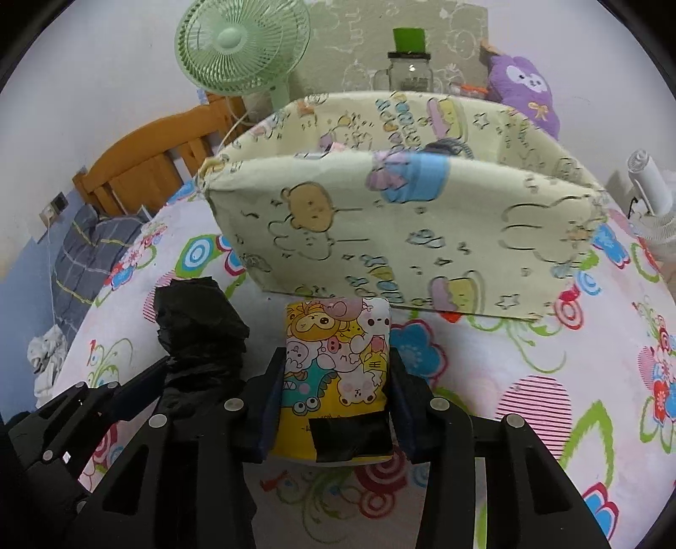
Prompt: Distance from the spot at pixel (x=340, y=481) to the spot at pixel (x=479, y=197)? [metres] No need to be exact.
Response: Around 0.14 m.

Prompt: I need to know which of the spot at pixel (x=489, y=188) and the spot at pixel (x=542, y=314) is farther from the camera.
Response: The spot at pixel (x=542, y=314).

Prompt: Does the spot at pixel (x=344, y=239) or the spot at pixel (x=479, y=197) sit farther from the camera?
Response: The spot at pixel (x=344, y=239).

